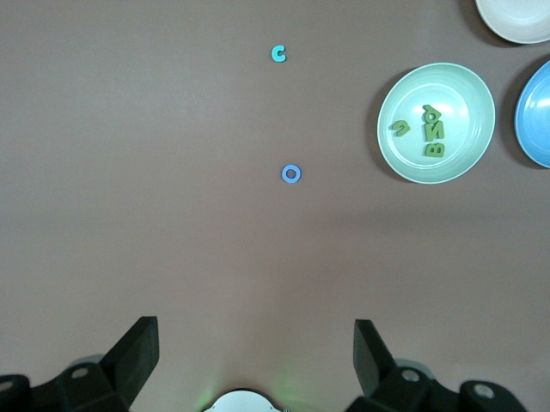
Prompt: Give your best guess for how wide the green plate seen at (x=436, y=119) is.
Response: 19.5cm

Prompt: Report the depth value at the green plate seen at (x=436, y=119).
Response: 57.3cm

